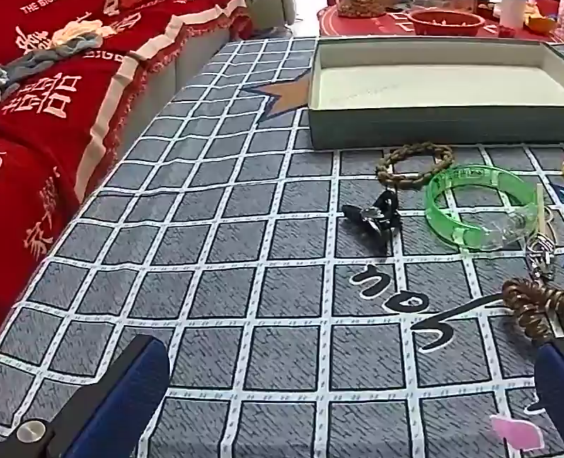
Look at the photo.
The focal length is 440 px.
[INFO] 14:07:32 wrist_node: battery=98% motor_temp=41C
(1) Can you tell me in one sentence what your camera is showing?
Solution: I see a table or bed covered in a grey checked cloth, with a shallow open box, a green bracelet-like ring and other small items on it, and red fabric with Chinese characters to the left.
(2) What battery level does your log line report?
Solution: The battery is at 98%.
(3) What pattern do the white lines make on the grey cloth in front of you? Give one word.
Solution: Checked
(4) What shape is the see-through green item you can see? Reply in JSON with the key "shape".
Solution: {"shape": "ring"}
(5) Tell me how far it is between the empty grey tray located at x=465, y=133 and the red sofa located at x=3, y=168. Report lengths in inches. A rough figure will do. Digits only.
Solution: 32
